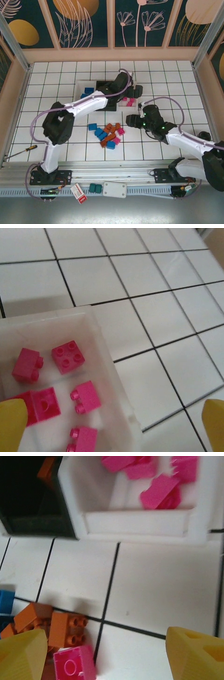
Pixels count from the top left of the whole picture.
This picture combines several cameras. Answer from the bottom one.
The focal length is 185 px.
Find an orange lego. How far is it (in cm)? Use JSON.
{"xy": [66, 629], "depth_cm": 17.2}
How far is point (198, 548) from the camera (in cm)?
16.6
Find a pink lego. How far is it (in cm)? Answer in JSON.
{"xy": [74, 663], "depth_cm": 16.8}
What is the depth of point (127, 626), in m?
0.177
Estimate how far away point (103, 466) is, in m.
0.198
